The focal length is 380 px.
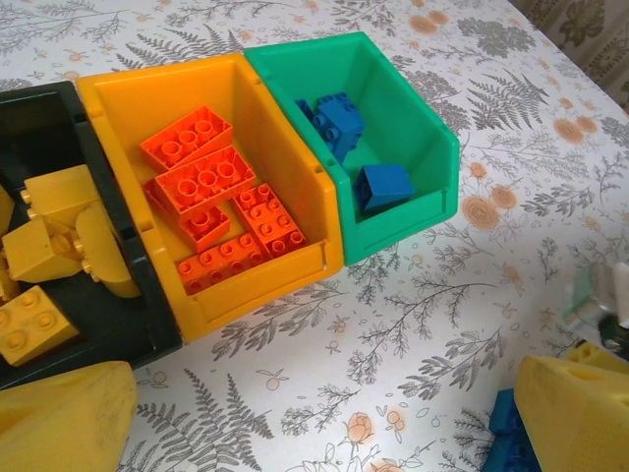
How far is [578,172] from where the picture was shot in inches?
17.53

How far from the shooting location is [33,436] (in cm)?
6.3

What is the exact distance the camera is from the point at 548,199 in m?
0.411

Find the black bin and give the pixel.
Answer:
[147, 316]

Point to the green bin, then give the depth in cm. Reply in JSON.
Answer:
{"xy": [418, 211], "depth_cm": 31.0}

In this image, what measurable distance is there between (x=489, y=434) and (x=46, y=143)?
14.78 inches

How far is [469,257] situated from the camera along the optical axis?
350mm

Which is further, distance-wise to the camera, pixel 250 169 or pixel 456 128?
pixel 456 128

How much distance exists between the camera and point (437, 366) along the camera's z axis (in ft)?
0.959

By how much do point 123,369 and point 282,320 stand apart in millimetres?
197

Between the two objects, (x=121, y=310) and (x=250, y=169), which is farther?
(x=250, y=169)

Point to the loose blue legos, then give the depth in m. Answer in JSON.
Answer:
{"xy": [506, 438], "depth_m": 0.263}

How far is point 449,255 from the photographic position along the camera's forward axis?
1.134ft

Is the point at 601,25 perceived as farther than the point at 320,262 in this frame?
Yes

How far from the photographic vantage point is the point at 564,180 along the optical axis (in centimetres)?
43.3

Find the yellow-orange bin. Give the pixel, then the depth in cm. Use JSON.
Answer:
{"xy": [266, 280], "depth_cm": 25.2}

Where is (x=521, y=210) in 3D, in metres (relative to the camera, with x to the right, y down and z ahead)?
(0.210, -0.027, 0.393)

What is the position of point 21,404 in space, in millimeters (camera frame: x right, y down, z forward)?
(-56, 31, 71)

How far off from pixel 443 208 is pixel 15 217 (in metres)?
0.328

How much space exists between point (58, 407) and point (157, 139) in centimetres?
24.5

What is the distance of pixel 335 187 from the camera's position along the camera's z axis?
0.837ft
